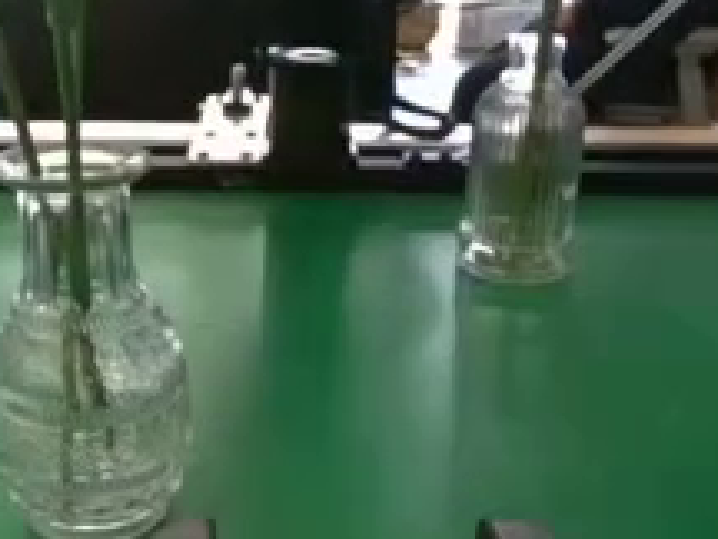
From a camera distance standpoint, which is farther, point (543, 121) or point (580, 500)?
point (543, 121)

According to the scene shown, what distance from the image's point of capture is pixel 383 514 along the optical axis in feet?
1.295

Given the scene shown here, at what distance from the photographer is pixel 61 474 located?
348 mm

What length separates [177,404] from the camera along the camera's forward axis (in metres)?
0.373

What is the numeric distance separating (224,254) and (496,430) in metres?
0.238

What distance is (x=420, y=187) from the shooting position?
754 millimetres

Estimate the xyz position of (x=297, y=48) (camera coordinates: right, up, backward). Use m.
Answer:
(-0.042, 0.143, -0.723)

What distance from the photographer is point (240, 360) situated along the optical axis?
19.89 inches

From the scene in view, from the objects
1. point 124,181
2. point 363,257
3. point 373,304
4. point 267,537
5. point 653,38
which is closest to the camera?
point 124,181

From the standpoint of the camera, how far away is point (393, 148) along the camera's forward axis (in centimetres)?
77.4

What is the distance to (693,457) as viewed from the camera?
0.442m

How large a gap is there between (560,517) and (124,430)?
163mm

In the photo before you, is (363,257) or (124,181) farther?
(363,257)

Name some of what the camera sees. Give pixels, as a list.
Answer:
- clear vase (84,390)

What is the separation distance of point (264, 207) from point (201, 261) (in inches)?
4.08

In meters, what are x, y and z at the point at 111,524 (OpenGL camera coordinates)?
(-0.087, -0.089, -0.364)

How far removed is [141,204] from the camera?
716mm

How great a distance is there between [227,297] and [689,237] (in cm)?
29.4
